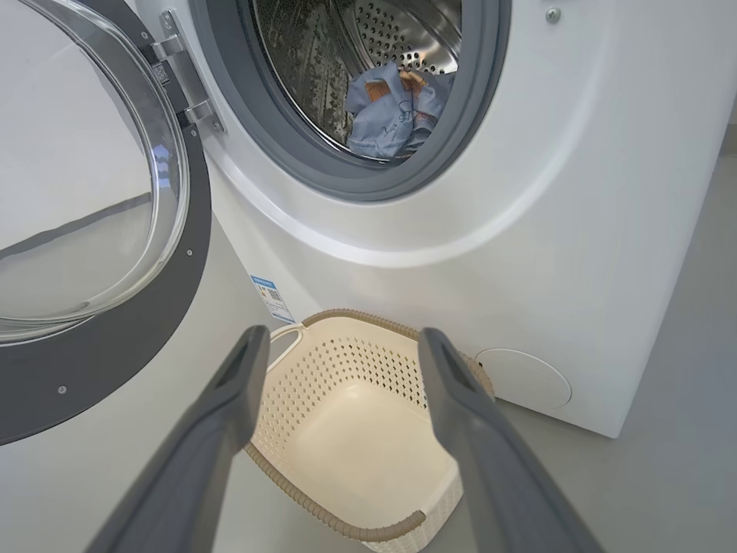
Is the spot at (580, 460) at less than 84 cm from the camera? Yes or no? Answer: Yes.
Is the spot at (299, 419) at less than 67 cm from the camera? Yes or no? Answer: Yes.
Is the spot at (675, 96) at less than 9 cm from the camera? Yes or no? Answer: No.
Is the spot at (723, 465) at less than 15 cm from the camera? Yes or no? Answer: No.
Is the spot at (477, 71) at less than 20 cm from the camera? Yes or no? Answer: No.
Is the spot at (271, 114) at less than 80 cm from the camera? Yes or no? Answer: Yes.
